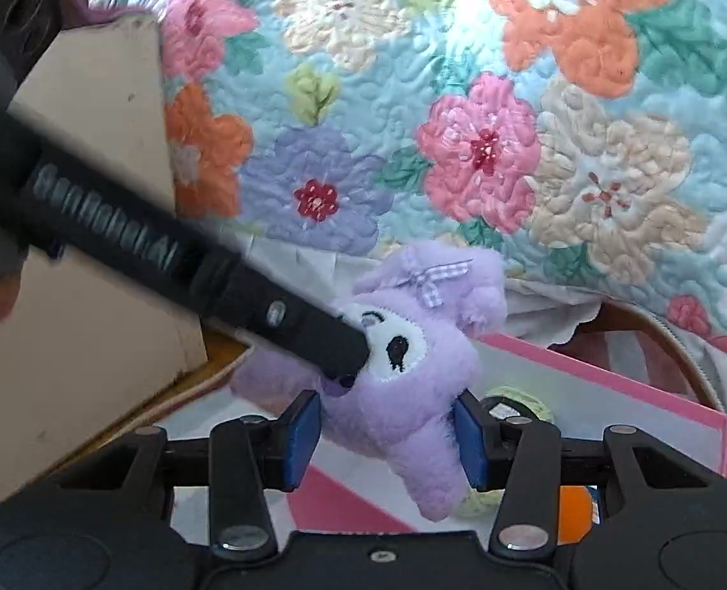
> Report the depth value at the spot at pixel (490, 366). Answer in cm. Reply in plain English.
41.6 cm, roughly.
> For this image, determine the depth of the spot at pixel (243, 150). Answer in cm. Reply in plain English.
Roughly 48.5 cm from the viewpoint.
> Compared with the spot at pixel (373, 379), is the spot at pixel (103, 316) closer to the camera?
No.
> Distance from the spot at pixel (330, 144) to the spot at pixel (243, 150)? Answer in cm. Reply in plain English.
Approximately 9.6 cm.
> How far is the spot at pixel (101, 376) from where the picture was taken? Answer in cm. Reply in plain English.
Roughly 43.0 cm.
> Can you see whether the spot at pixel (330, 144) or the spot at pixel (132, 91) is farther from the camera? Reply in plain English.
The spot at pixel (330, 144) is the more distant one.
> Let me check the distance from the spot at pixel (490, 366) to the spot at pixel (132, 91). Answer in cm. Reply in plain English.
The distance is about 41.8 cm.
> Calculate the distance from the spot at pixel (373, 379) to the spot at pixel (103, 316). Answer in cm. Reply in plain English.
The distance is about 37.3 cm.
